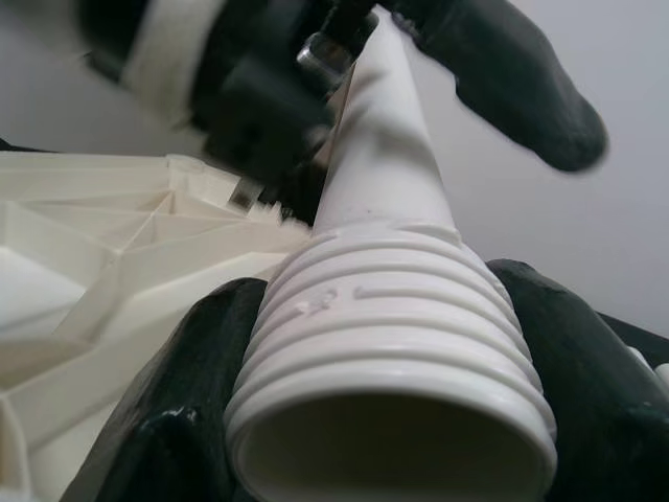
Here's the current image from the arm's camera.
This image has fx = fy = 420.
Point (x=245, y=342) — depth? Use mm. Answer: roughly 68mm
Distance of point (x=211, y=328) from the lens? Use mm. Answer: roughly 67mm
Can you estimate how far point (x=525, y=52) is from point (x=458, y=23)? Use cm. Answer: roughly 1.5cm
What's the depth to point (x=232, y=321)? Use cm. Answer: roughly 6.9cm
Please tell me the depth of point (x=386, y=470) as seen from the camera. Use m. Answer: roughly 0.065m
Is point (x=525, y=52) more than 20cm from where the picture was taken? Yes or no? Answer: no
